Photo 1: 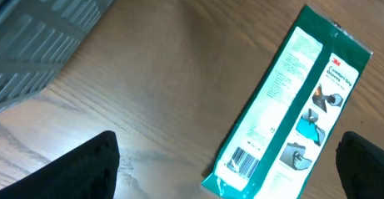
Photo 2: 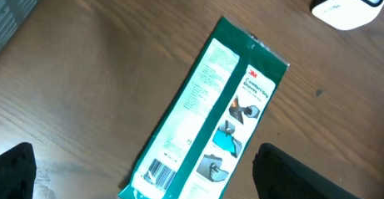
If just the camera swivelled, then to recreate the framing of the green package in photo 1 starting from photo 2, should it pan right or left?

left

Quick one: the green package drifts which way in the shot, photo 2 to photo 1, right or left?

right

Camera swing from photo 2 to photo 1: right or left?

left

